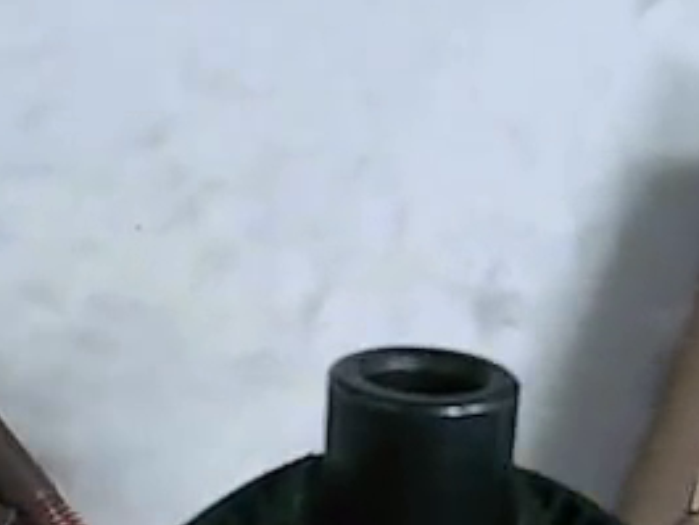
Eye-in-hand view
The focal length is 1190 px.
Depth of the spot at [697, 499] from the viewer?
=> approximately 19.4 cm
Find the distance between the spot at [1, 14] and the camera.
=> approximately 29.8 cm
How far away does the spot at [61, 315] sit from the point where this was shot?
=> approximately 25.2 cm
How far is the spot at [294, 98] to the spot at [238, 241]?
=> approximately 4.6 cm
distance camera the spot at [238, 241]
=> approximately 27.0 cm
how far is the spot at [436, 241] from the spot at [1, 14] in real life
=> approximately 11.7 cm
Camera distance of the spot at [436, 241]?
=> approximately 27.9 cm
